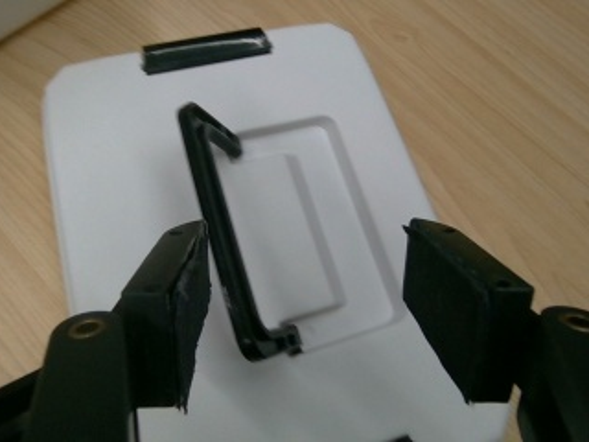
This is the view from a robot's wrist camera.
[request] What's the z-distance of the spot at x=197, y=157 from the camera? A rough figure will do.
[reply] It's roughly 0.15 m from the lens.
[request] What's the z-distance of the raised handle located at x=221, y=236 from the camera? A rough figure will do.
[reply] It's roughly 0.14 m from the lens.
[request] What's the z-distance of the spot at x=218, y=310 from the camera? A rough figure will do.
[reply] It's roughly 0.17 m from the lens.
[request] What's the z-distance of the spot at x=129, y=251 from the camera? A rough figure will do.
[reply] It's roughly 0.18 m from the lens.
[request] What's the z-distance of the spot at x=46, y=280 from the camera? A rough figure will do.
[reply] It's roughly 0.19 m from the lens.
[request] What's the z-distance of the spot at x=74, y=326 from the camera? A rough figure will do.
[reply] It's roughly 0.06 m from the lens.
